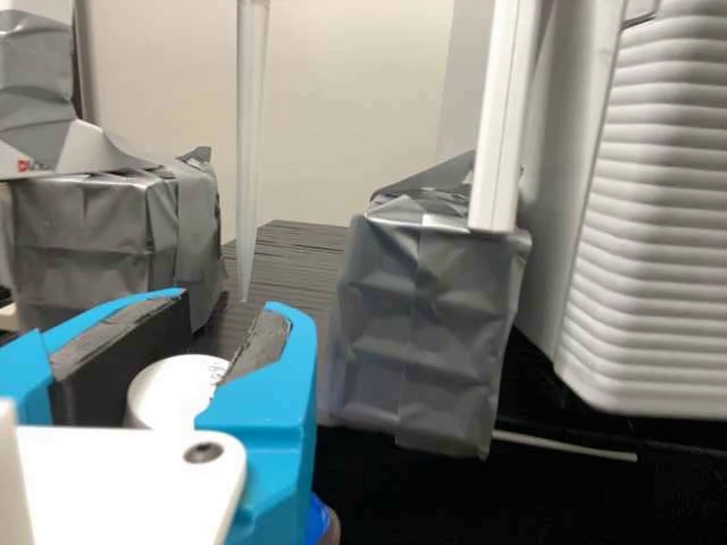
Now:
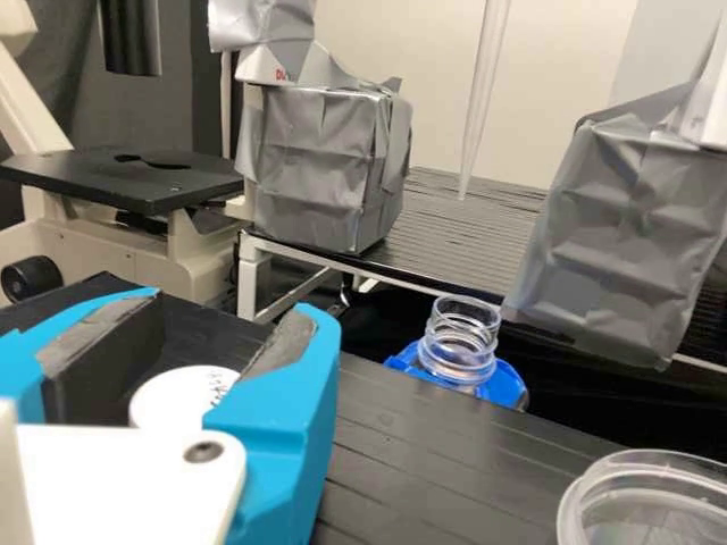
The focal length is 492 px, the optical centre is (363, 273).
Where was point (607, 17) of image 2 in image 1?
[439, 66]
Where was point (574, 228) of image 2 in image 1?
[368, 321]
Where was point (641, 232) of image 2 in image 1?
[433, 320]
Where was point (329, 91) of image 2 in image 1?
[90, 180]
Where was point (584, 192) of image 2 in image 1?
[369, 282]
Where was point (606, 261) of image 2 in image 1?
[405, 353]
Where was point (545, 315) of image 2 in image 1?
[359, 415]
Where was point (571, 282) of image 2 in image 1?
[377, 377]
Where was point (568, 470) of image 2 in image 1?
out of view
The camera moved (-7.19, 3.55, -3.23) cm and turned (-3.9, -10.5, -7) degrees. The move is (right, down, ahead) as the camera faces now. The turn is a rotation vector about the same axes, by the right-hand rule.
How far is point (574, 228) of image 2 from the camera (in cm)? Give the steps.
In image 1: (368, 321)
Lens distortion: small
With the camera's turn undone = (368, 321) rotated by (3.9, 10.5, 7) degrees = (455, 294)
Parallax in x = 455 - 574 = -119 px
Pixels from centre = 455 - 363 = 92 px
Depth = (focal length * move right - pixels from centre * move ahead) / parallax = (492 * (-7.19) - 92 * (-3.23)) / (-119) = (-3537.48 - (-297.16)) / (-119) = -3240.32 / (-119) = 27.2 cm
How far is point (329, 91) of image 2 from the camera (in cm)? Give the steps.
In image 1: (90, 180)
Lens distortion: small
With the camera's turn undone = (90, 180) rotated by (3.9, 10.5, 7) degrees = (209, 128)
Parallax in x = 209 - 329 = -120 px
Pixels from centre = 209 - 363 = -154 px
Depth = (focal length * move right - pixels from centre * move ahead) / parallax = (492 * (-7.19) - (-154) * (-3.23)) / (-120) = (-3537.48 - 497.42) / (-120) = -4034.9 / (-120) = 33.6 cm
